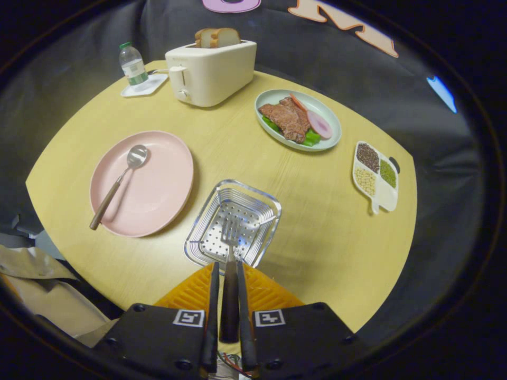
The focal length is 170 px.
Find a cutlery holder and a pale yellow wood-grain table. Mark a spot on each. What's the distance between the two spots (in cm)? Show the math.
Cutlery holder: pixel (254, 209), depth ≈ 26.4 cm
Pale yellow wood-grain table: pixel (323, 232), depth ≈ 26.8 cm
Difference across the image ≈ 13.5 cm
Depth difference = 26.8 − 26.4 = 0.4 cm
Straight-line distance = √(difference across the image² + depth difference²) = √(13.5² + 0.4²) = 13.5 cm
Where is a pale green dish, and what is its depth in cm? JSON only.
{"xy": [328, 119], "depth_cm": 32.9}
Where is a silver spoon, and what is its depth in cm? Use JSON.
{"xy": [119, 182], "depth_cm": 26.2}
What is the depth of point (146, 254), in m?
0.253
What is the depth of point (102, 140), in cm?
32.0
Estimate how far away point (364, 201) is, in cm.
28.4
